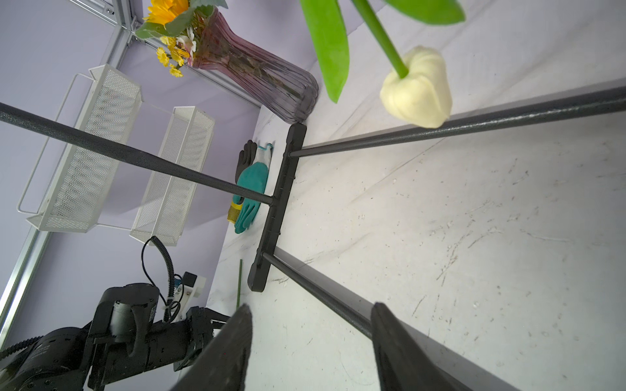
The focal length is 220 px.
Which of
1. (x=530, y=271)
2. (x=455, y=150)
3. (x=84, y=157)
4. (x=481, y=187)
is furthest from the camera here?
(x=84, y=157)

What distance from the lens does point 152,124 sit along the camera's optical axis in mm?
609

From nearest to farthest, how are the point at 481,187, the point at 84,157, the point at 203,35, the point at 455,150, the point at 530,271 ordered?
1. the point at 530,271
2. the point at 481,187
3. the point at 455,150
4. the point at 203,35
5. the point at 84,157

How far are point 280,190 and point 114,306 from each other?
0.285m

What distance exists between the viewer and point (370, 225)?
0.256m

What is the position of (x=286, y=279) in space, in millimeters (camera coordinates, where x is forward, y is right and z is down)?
(361, -37, 136)

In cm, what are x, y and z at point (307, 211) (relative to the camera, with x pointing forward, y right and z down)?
(36.4, -0.2, 3.2)

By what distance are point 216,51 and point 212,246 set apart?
0.532 meters

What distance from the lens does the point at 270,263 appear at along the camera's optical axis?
414 millimetres

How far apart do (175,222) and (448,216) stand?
570 mm

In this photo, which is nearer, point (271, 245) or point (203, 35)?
point (203, 35)

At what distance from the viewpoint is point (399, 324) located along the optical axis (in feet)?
0.260

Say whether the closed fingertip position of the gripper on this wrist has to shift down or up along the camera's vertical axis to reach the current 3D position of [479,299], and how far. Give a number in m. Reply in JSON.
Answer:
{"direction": "down", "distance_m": 0.024}

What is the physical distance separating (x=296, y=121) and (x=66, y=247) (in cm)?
61.2

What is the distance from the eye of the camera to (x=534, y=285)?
0.141 metres

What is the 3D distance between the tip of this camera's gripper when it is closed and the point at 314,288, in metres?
0.196

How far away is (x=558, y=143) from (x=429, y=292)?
0.135 metres

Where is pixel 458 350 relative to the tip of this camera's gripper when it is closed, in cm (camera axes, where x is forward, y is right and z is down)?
(6.7, 11.0, 6.0)

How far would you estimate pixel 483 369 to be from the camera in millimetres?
149

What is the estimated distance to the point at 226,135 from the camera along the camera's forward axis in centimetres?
72.8

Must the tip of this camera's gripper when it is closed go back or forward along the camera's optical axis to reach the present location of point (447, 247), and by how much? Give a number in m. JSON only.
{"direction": "forward", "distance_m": 0.091}

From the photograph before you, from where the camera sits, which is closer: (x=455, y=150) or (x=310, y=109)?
(x=455, y=150)

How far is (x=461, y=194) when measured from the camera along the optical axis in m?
0.188

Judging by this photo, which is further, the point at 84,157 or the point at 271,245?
the point at 84,157

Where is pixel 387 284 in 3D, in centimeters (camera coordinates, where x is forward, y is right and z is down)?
(22.0, 7.9, 8.8)

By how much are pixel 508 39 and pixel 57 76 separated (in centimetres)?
82.9

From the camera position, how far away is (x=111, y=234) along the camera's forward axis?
1.857 ft
